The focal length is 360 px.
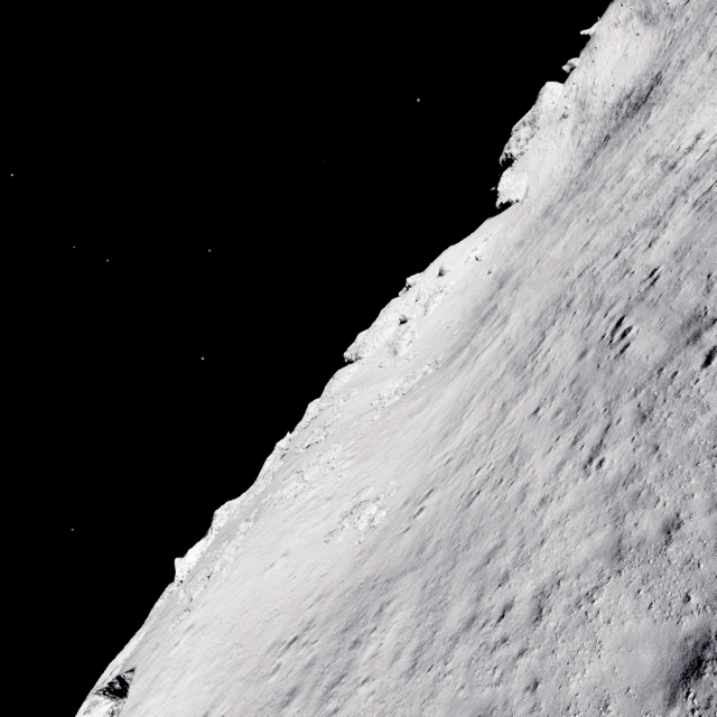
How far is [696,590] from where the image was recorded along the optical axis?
5.79m

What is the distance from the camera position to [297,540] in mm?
24594

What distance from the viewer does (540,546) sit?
30.8 ft

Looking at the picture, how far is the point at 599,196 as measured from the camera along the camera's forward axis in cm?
3694

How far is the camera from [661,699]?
16.8ft

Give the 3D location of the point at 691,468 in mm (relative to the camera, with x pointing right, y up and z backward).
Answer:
(6925, -2293, -7449)

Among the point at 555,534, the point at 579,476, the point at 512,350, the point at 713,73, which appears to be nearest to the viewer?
the point at 555,534

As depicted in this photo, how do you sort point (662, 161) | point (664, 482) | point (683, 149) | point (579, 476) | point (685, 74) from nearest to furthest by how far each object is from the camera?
point (664, 482), point (579, 476), point (683, 149), point (662, 161), point (685, 74)

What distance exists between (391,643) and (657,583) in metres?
8.17

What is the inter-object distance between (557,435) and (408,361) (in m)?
41.2

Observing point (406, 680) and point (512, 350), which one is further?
point (512, 350)

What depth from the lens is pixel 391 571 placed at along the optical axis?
579 inches

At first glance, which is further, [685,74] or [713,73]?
[685,74]

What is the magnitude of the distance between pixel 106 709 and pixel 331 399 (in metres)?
46.9

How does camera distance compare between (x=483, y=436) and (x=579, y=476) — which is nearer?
(x=579, y=476)

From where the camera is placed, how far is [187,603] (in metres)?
28.4

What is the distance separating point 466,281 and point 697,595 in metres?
70.0

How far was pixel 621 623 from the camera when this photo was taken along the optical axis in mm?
6359

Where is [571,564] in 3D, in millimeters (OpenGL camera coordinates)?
(4888, -4708, -8211)

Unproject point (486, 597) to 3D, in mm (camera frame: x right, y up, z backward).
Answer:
(3424, -6385, -9570)

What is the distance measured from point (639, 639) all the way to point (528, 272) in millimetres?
38105

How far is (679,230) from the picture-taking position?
1611 centimetres

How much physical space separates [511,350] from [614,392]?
41.6 ft
